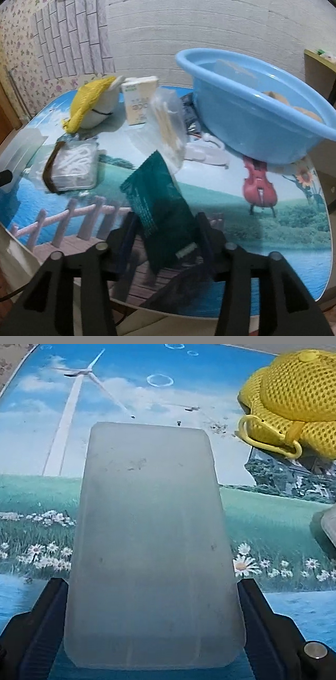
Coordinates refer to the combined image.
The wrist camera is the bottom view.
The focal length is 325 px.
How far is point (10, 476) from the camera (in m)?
0.171
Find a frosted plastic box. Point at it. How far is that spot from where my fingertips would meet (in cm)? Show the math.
Where the fingertips would meet: at (148, 583), depth: about 13.1 cm
Frosted plastic box: at (153, 537), depth: about 12.2 cm
Ahead = object depth - fingertip depth = 12.2 - 13.1 = -0.9 cm
Right of the fingertips: about 0.2 cm
Down from the fingertips: about -2.0 cm
Straight-line distance = sqrt(ahead^2 + right^2 + down^2) = sqrt((-0.9)^2 + 0.2^2 + (-2.0)^2) = 2.2 cm
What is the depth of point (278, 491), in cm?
18.5
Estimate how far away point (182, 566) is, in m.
0.116
